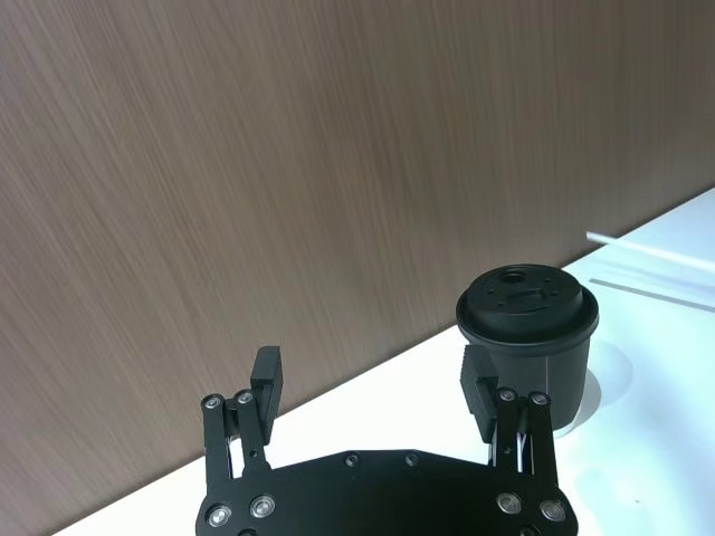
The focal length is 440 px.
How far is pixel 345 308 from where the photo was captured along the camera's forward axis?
0.407m

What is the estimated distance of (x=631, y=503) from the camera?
0.844 feet

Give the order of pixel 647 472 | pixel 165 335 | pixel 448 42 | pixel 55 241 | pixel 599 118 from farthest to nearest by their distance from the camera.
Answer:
pixel 599 118, pixel 448 42, pixel 165 335, pixel 55 241, pixel 647 472

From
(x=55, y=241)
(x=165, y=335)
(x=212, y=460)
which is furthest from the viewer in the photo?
(x=165, y=335)

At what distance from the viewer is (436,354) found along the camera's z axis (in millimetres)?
433

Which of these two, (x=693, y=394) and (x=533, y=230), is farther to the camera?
(x=533, y=230)

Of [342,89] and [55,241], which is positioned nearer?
[55,241]

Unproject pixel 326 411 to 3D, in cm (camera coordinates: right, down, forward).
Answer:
(-2.7, 12.9, 40.1)

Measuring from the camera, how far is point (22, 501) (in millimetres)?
336

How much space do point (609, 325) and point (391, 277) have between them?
8.07 inches

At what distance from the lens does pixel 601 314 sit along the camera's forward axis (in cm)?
41.7

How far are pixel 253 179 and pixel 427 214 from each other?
166 millimetres

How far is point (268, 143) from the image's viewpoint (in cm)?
33.4

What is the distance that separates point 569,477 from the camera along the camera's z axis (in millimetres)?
280

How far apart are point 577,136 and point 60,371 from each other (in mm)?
521

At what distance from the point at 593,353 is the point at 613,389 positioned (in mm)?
44

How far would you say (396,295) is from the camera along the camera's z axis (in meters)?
0.426

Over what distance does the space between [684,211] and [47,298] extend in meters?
0.687

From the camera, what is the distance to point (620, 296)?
435 millimetres

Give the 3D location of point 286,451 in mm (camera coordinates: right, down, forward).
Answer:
(-59, 152, 367)

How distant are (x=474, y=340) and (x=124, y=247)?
0.251 meters

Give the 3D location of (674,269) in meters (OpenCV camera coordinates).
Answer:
(0.330, -0.001, 0.452)

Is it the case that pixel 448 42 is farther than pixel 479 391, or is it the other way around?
pixel 448 42
